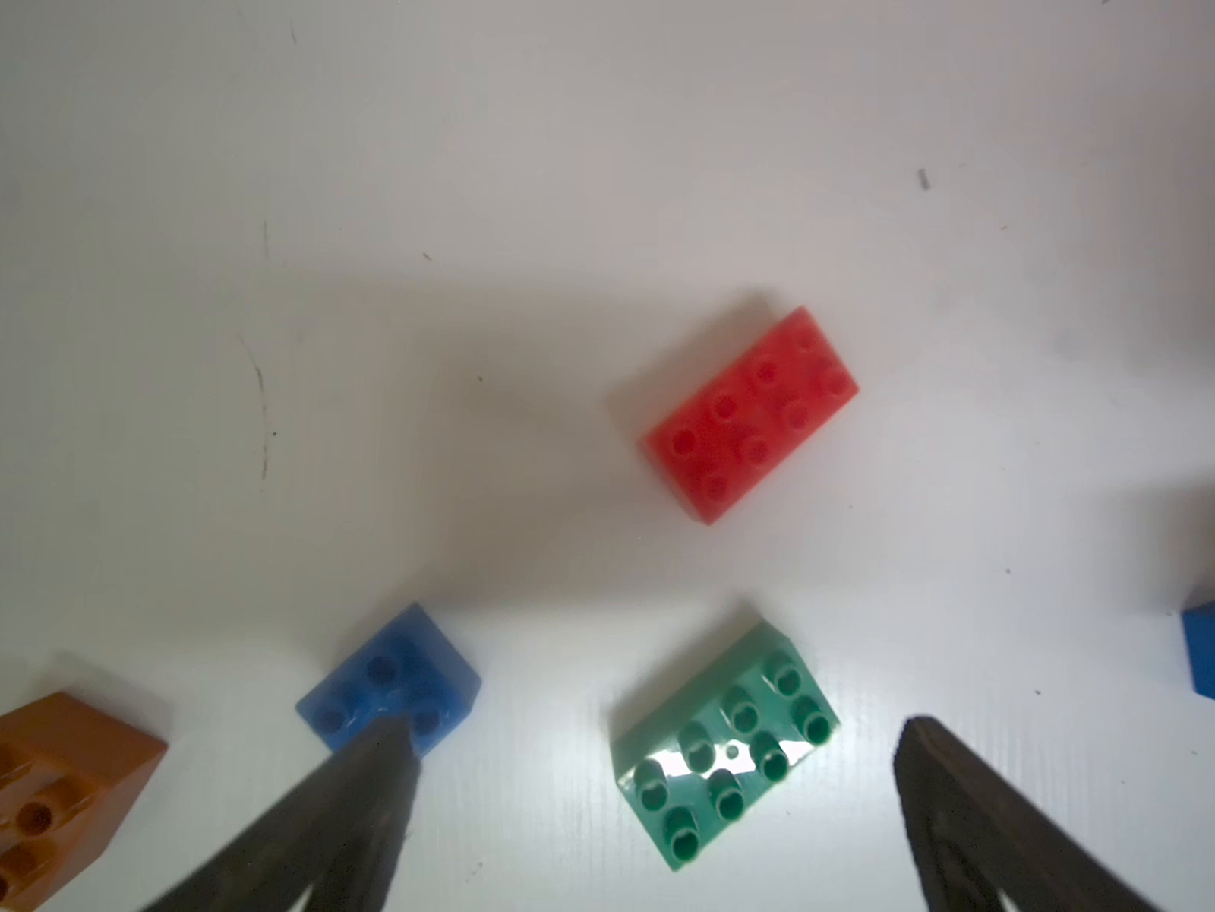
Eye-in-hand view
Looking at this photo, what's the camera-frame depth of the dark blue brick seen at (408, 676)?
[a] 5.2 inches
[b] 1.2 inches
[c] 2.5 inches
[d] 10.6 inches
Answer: a
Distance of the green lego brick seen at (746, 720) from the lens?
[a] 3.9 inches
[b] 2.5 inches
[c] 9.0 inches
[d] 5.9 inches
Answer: d
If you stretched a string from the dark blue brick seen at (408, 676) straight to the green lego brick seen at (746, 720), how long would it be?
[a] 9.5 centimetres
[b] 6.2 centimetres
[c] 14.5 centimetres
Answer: a
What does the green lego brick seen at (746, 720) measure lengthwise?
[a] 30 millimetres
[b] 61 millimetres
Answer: b
